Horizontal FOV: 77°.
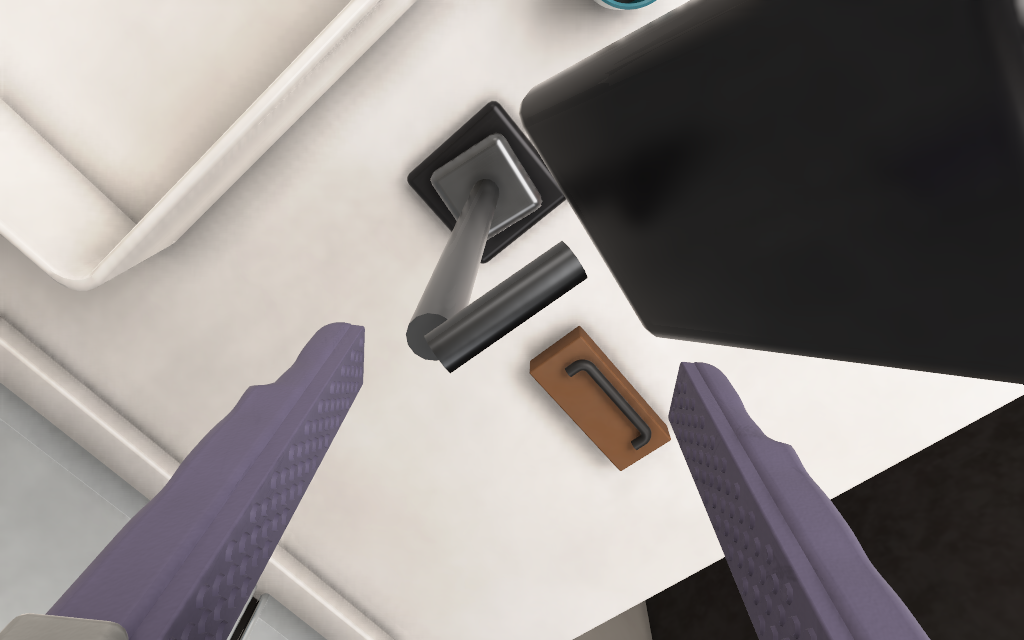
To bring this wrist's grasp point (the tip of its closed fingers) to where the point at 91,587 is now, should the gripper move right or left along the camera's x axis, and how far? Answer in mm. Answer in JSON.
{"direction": "left", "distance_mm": 52}

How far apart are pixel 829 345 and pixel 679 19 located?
0.106 m

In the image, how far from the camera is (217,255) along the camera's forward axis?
0.579m

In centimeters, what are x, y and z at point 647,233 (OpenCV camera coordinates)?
(4.9, -3.1, 23.1)

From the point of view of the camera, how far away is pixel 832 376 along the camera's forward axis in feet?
1.969

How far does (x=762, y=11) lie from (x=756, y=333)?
0.111 metres

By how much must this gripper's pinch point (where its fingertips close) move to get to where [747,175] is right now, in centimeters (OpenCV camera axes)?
(6.3, -5.3, 1.0)

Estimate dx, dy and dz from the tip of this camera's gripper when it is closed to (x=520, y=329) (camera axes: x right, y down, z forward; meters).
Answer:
(0.006, -0.005, 0.428)

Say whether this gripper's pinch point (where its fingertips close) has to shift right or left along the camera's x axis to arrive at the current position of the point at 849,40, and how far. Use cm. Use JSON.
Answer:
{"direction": "right", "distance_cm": 6.7}

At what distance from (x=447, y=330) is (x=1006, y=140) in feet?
0.556

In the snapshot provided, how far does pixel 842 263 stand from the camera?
0.172 meters

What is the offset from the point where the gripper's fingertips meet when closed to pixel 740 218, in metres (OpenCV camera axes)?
(0.065, -0.044, 0.023)

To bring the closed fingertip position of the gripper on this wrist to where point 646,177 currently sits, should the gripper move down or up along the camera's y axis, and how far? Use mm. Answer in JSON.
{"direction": "up", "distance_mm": 60}

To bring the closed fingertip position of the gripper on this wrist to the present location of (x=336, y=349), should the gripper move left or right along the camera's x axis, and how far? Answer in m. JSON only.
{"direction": "left", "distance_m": 0.042}

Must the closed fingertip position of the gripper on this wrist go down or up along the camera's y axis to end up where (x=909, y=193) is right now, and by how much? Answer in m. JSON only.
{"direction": "up", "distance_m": 0.042}

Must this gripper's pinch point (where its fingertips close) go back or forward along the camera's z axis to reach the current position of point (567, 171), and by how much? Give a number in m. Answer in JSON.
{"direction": "forward", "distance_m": 0.076}

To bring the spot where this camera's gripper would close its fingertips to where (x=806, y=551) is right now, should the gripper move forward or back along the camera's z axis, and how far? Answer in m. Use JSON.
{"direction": "back", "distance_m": 0.069}

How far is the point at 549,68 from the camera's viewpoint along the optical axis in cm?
50.3

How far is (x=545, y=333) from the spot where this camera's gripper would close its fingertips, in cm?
42.9

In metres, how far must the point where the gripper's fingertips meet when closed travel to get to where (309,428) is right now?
0.062
